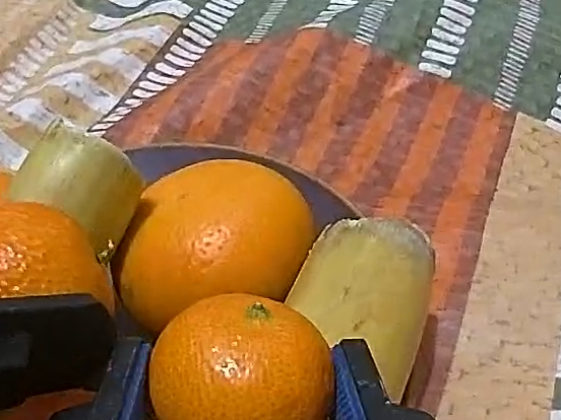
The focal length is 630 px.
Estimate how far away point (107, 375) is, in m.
0.10
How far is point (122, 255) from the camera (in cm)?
17.9
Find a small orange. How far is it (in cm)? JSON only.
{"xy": [239, 375], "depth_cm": 10.0}
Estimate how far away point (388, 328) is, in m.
0.14
